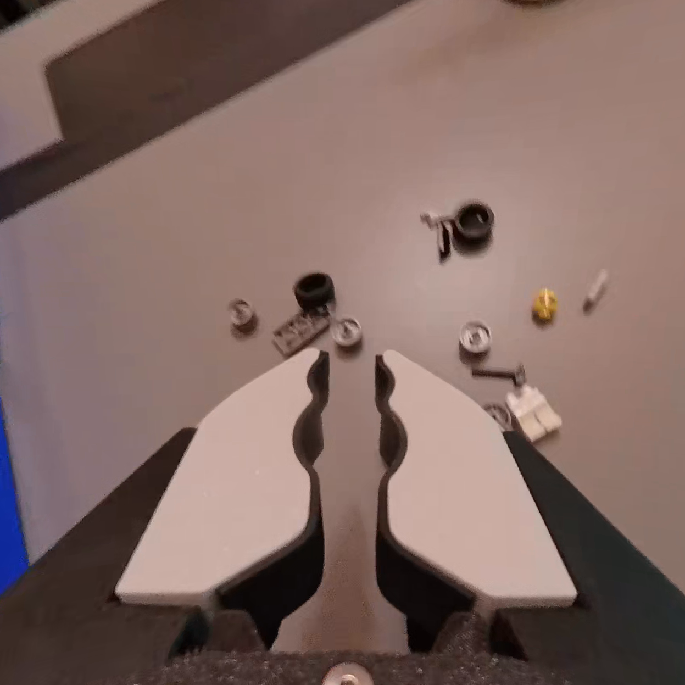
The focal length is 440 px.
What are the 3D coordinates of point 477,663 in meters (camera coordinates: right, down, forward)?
(0.016, 0.038, 0.047)

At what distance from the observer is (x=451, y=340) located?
0.214m

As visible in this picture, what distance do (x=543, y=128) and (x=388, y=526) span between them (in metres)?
0.253

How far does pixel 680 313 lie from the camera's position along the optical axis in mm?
195

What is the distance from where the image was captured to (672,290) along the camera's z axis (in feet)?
0.656

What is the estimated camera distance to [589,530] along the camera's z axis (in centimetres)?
6.9

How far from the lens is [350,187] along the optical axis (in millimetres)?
265

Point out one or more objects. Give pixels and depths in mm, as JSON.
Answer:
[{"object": "grey table", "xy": [656, 156], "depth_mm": 228}, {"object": "dark grey plate", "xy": [299, 330], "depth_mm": 231}]

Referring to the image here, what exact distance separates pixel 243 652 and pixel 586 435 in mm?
177

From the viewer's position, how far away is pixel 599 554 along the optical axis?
0.065 metres

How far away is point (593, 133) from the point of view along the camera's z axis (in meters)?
0.242

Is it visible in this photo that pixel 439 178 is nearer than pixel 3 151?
Yes

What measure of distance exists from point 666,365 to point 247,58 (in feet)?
1.047

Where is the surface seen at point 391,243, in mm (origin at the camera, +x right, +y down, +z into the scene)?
(28, -51, 244)

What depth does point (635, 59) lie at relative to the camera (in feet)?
0.834

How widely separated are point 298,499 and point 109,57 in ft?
1.334
